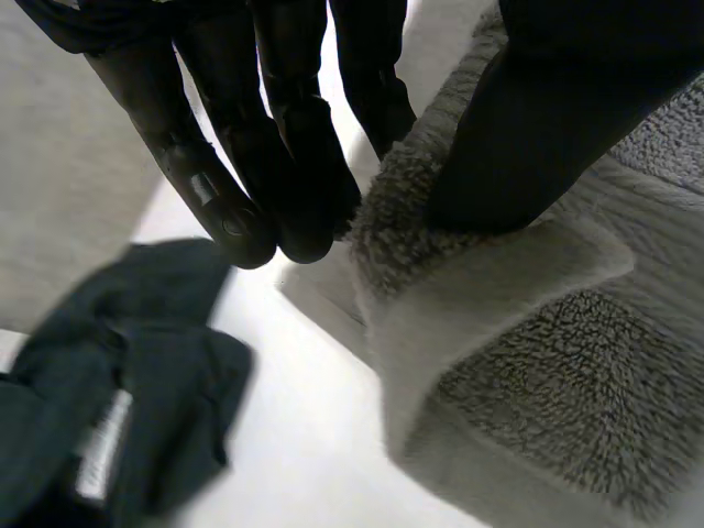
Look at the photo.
Prompt: What distance separates pixel [260, 319] from pixel [298, 105] (cm)?
Response: Approx. 19.4 cm

Prompt: i need the depth for pixel [155, 260]
[cm]
Response: Approx. 38.9 cm

Prompt: Which is nearer in depth, pixel [298, 105] or pixel [206, 289]?
Response: Pixel [298, 105]

